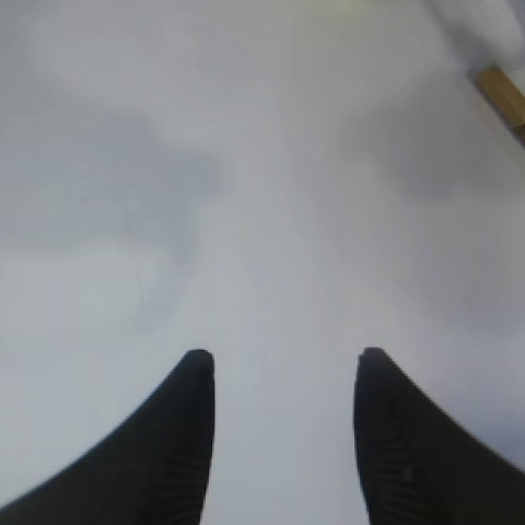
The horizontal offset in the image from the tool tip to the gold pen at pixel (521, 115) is 11.3 cm to the right.
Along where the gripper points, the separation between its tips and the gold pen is 16.0 cm.
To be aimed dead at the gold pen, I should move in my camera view up.
